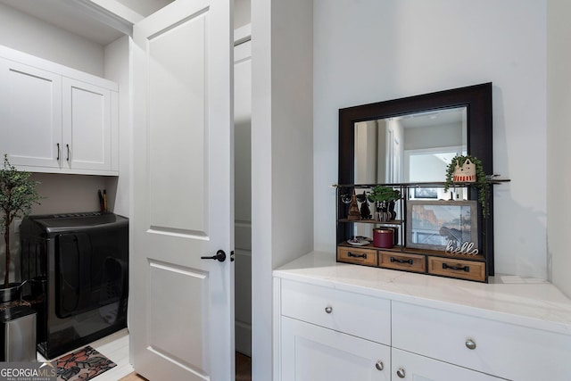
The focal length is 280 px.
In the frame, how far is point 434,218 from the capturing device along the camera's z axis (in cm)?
132

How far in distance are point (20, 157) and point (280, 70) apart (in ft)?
6.78

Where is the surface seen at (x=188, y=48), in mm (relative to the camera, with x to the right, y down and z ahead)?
(-526, -770, 1546)

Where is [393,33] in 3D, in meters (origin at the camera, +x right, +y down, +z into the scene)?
(0.59, -0.85, 1.55)

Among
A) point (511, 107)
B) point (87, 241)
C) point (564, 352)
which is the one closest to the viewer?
point (564, 352)

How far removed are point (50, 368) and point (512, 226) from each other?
2.65 metres

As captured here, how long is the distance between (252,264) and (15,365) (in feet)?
5.06

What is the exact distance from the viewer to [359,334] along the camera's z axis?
1.12m

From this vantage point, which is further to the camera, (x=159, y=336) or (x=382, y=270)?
(x=159, y=336)

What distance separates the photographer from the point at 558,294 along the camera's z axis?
104cm

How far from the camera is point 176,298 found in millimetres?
1625

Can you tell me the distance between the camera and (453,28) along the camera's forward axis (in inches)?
54.7

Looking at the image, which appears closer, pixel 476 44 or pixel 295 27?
pixel 476 44

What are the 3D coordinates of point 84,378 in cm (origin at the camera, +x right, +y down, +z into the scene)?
(-130, 122, 184)

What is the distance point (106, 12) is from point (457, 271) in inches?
90.9

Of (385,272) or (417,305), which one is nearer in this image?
(417,305)

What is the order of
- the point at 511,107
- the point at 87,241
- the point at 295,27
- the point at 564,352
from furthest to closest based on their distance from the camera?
the point at 87,241
the point at 295,27
the point at 511,107
the point at 564,352

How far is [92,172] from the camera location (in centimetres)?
254

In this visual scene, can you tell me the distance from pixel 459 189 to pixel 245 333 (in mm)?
1712

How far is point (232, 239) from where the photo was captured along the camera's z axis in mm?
1403

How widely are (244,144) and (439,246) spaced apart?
1392 mm

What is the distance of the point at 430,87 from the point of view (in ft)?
4.75

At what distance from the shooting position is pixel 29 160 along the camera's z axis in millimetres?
2145
